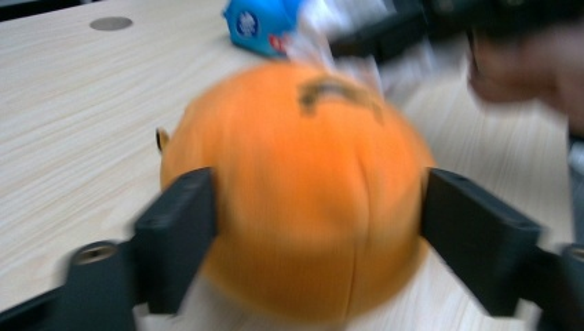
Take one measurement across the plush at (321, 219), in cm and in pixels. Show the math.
True size ≈ 9.4 cm
Endpoints: (242, 70), (369, 310)
Size in the image = √((369 - 242)² + (310 - 70)²) = 272 px
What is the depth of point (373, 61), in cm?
12.7
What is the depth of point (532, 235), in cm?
6.3
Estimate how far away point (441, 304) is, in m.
0.161
